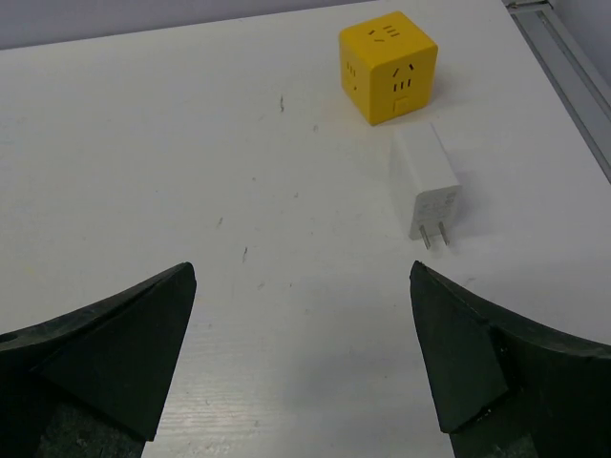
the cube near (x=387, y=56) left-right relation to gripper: right
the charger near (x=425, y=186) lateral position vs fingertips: right: 3 inches
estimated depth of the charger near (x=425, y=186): 9 inches
